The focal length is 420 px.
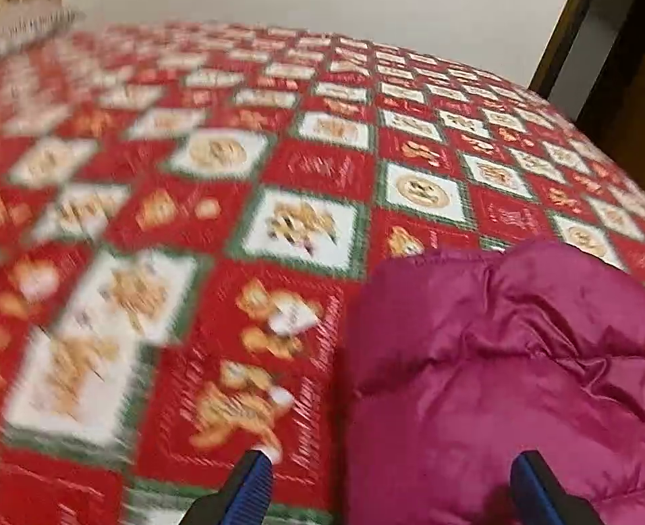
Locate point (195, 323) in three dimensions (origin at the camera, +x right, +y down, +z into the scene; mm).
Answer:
(-70, 30, 218)

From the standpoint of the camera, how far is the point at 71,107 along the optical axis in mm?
442

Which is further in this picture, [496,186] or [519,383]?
[496,186]

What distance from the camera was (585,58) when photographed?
297.5 centimetres

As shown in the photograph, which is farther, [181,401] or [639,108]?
[639,108]

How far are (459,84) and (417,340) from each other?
838 millimetres

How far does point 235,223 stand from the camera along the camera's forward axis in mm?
290

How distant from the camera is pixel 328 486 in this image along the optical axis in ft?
0.527

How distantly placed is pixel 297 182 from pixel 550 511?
0.306m

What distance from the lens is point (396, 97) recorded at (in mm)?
613

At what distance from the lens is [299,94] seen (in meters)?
0.530

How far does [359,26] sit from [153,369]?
1956 mm

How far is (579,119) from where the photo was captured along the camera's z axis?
331.3cm

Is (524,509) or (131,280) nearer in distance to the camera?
(524,509)

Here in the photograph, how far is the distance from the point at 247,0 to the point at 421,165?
174.1 cm

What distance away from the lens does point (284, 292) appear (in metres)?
0.247

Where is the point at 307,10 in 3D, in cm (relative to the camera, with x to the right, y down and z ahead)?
(-11.6, -118.1, 168.9)
